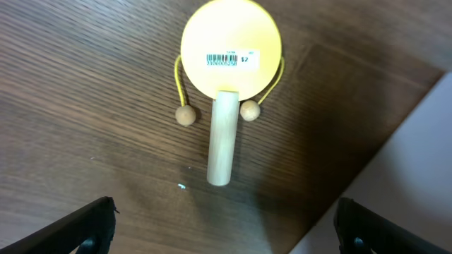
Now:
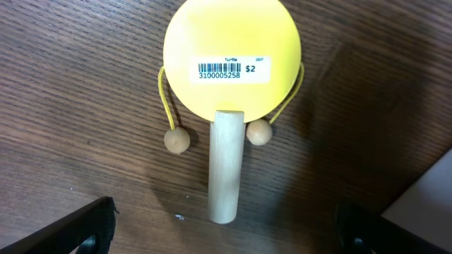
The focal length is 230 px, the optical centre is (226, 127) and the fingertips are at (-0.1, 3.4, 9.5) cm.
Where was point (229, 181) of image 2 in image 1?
[225, 148]
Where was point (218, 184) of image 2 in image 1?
[217, 151]
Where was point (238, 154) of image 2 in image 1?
[233, 126]
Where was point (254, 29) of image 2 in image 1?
[248, 30]
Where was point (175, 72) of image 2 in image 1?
[190, 59]
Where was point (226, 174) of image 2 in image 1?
[223, 141]
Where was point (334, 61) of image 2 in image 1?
[306, 58]
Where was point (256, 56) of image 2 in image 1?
[249, 50]
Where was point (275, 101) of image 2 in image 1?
[262, 85]
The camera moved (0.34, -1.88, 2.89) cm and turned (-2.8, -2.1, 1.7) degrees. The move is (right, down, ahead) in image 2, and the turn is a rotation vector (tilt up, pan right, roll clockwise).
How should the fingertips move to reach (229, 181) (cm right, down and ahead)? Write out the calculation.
In image 1: (225, 148)
Lens distortion: small
Without the rotation = (225, 148) rotated by (2.8, 2.1, -1.7) degrees = (234, 137)
Parallax in y = 137 - 181 = -44 px
Pixels from centre = 137 - 127 = 10 px
Depth = (focal length × move down - pixels from centre × move ahead) / parallax = (230 × (-1.88) - 10 × 2.89) / (-44) = (-432.4 - 28.9) / (-44) = -461.3 / (-44) = 10.5 cm
Right of the camera = (x - centre x) × depth / focal length = (229 - 226) × 10.5 / 230 = 0.1 cm
Down from the camera = (y - centre y) × depth / focal length = (181 - 127) × 10.5 / 230 = 2.5 cm
Offset = (right, down, depth) - fingertips = (0.1, 2.5, 10.5) - (-0.1, 3.4, 9.5) = (0.2, -0.9, 1.0) cm
Between the fingers? maybe
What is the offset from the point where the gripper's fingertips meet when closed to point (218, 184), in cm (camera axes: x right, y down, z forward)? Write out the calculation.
In image 1: (217, 151)
Lens distortion: small
Without the rotation = (217, 151) rotated by (2.8, 2.1, -1.7) degrees = (226, 140)
Parallax in y = 140 - 184 = -44 px
Pixels from centre = 140 - 127 = 13 px
Depth = (focal length × move down - pixels from centre × move ahead) / parallax = (230 × (-1.88) - 13 × 2.89) / (-44) = (-432.4 - 37.57) / (-44) = -469.97 / (-44) = 10.7 cm
Right of the camera = (x - centre x) × depth / focal length = (218 - 226) × 10.7 / 230 = -0.4 cm
Down from the camera = (y - centre y) × depth / focal length = (184 - 127) × 10.7 / 230 = 2.7 cm
Offset = (right, down, depth) - fingertips = (-0.4, 2.7, 10.7) - (-0.1, 3.4, 9.5) = (-0.3, -0.7, 1.2) cm
Between the fingers? maybe
